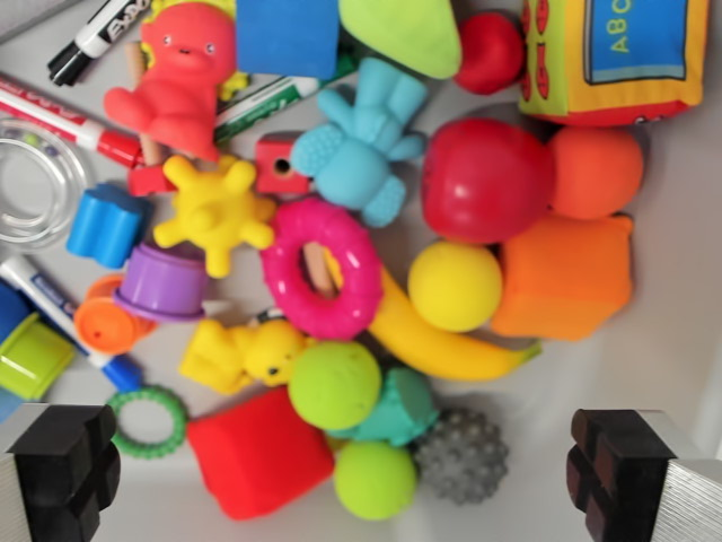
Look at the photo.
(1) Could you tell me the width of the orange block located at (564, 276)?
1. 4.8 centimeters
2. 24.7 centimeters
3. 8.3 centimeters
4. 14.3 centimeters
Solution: 3.
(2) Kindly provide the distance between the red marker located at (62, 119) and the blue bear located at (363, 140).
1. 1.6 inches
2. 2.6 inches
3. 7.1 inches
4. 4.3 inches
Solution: 3.
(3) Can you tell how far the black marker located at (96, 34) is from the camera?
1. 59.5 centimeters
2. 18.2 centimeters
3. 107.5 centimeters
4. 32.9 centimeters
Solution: 4.
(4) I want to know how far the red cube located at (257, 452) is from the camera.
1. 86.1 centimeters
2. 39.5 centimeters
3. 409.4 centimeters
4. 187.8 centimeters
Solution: 2.
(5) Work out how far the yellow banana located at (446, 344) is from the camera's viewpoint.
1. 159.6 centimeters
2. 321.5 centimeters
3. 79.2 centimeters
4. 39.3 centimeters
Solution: 4.
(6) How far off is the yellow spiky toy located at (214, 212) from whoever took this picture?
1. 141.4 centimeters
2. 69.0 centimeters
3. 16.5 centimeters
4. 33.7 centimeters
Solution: 4.
